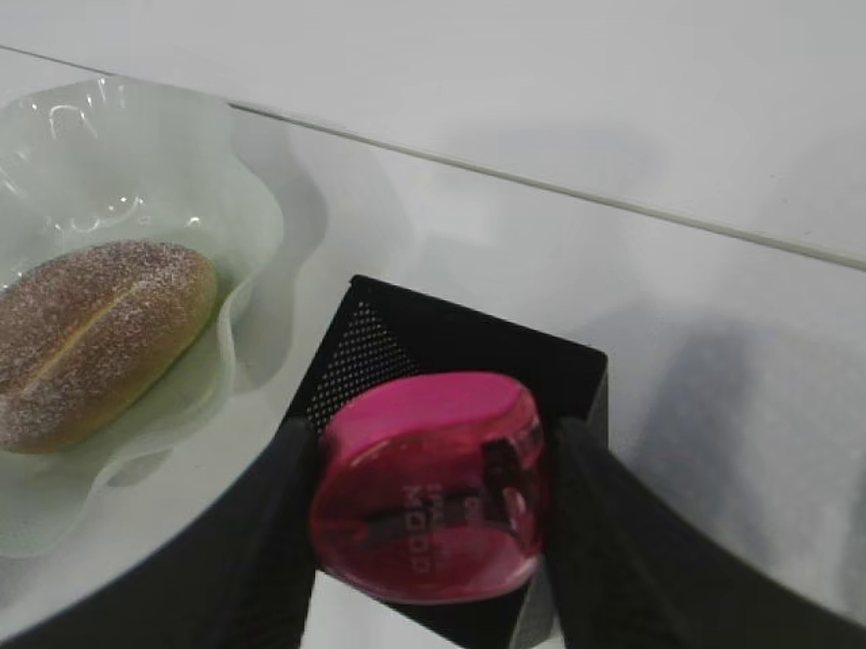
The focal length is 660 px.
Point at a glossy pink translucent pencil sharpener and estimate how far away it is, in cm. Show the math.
Location: (428, 507)
Edge pixels: (320, 488), (547, 488)
Size in pixels = 547 - 320 = 227 px
True size: about 3.7 cm
Distance from the camera = focal length * true size / size in pixels = 660 * 3.7 / 227 = 10.8 cm
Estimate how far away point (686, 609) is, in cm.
6.5
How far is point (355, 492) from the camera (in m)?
0.106
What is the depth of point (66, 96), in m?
0.328
